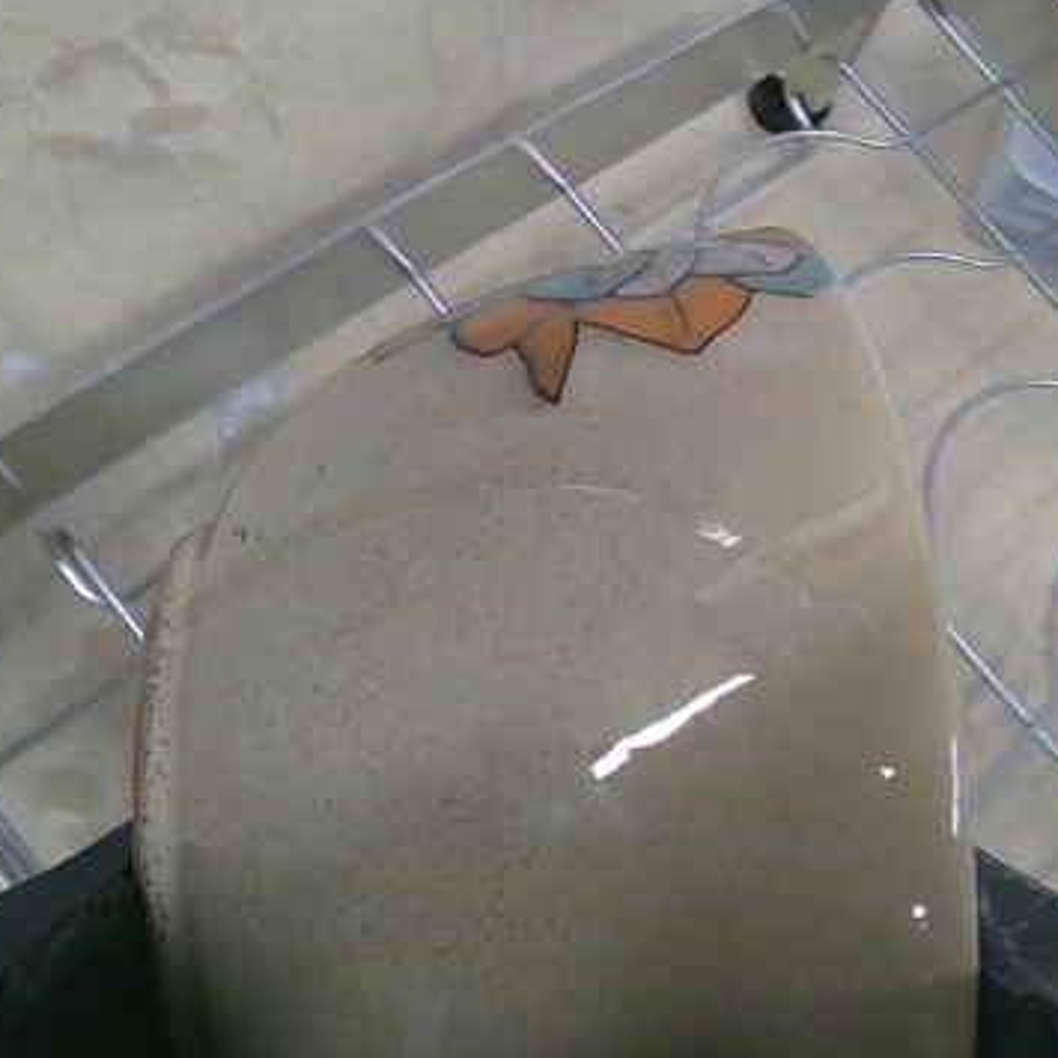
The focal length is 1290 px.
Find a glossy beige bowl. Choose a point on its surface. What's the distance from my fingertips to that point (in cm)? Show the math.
Where the fingertips would meet: pixel (551, 790), depth: about 14.8 cm
Glossy beige bowl: pixel (558, 880), depth: about 8.9 cm
Forward = object depth - fingertip depth = 8.9 - 14.8 = -5.9 cm
Right of the fingertips: about 0.4 cm
Down from the fingertips: about -0.4 cm
Distance = sqrt(forward^2 + right^2 + down^2) = sqrt((-5.9)^2 + 0.4^2 + (-0.4)^2) = 5.9 cm
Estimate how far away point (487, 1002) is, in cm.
9.0
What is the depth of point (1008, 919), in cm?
9.7
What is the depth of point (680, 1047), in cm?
8.9
